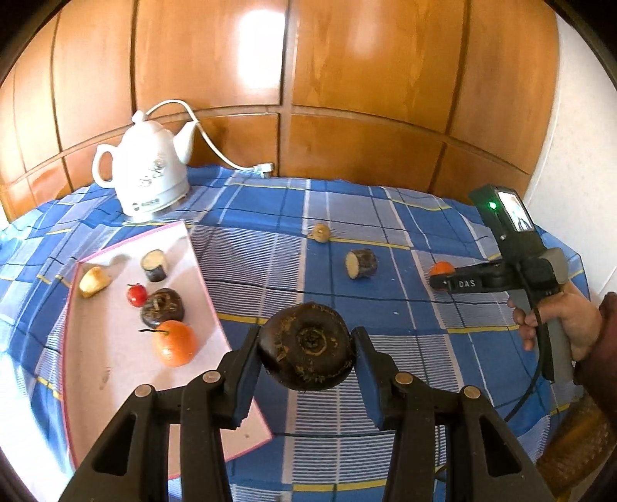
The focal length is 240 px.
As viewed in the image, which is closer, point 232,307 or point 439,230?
point 232,307

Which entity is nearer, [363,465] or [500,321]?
[363,465]

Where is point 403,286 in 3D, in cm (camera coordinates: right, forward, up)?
(12.7, 29.3, -2.3)

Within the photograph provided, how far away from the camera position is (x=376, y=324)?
24.6cm

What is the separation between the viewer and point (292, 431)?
156mm

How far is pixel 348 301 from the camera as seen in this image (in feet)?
0.875

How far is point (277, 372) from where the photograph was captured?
0.305ft

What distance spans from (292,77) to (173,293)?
0.456 m

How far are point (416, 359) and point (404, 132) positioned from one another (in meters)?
0.475

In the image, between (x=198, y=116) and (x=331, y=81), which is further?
(x=198, y=116)

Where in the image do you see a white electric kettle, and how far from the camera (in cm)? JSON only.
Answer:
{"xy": [149, 174], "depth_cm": 30.6}

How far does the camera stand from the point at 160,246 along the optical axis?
0.296m

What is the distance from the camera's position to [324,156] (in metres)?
0.493

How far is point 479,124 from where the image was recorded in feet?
1.275

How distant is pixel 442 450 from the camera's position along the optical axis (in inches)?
5.40

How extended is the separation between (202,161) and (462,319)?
607 millimetres

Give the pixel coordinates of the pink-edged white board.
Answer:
(116, 386)

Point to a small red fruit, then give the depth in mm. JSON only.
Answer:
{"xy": [136, 294], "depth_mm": 211}

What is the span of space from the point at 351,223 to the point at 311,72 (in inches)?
12.91

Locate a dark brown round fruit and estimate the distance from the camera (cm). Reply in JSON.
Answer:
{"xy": [307, 348], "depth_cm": 9.6}

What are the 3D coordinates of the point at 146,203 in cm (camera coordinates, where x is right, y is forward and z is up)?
(-28.1, 33.5, 11.5)
